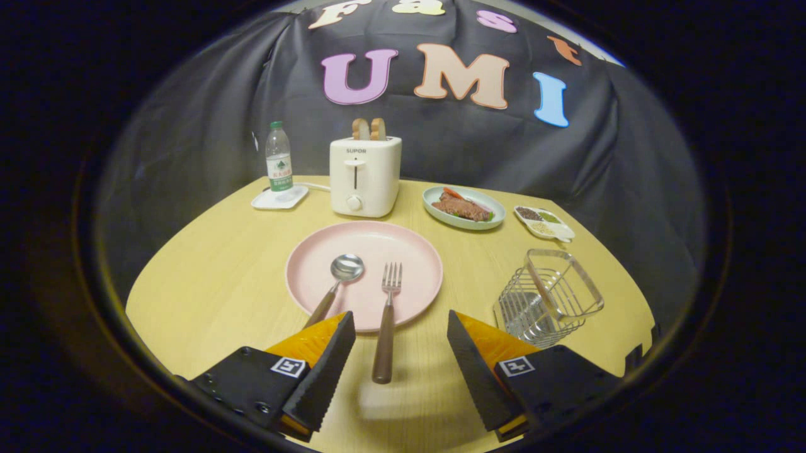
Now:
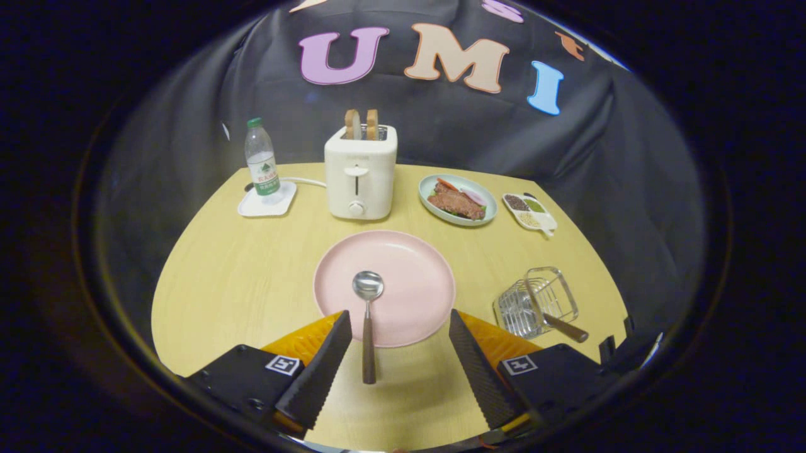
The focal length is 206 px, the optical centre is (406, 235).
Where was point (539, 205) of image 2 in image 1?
[555, 218]
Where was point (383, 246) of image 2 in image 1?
[375, 238]
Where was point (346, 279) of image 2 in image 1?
[326, 263]
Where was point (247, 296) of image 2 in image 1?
[231, 267]
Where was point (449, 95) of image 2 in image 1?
[458, 114]
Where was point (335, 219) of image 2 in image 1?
[336, 216]
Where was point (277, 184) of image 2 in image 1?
[290, 182]
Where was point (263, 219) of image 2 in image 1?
[271, 212]
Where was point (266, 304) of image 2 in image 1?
[245, 276]
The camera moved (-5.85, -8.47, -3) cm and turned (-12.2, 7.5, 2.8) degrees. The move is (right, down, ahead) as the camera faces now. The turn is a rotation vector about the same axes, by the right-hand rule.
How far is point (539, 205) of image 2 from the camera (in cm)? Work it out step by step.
Same point in image 1: (555, 218)
Lens distortion: too large to triangulate
Depth ~ 57.7 cm
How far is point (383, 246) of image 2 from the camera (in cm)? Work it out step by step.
Same point in image 1: (375, 238)
Lens distortion: small
Without the rotation = (375, 238) rotated by (12.2, -7.5, -2.8) degrees = (345, 195)
Shift in y = 195 - 246 = -51 px
Pixels from centre = 195 - 235 = -40 px
Depth = (focal length * move down - pixels from centre * move ahead) / shift = (206 * (-8.47) - (-40) * (-3)) / (-51) = (-1744.82 - 120) / (-51) = -1864.82 / (-51) = 36.6 cm
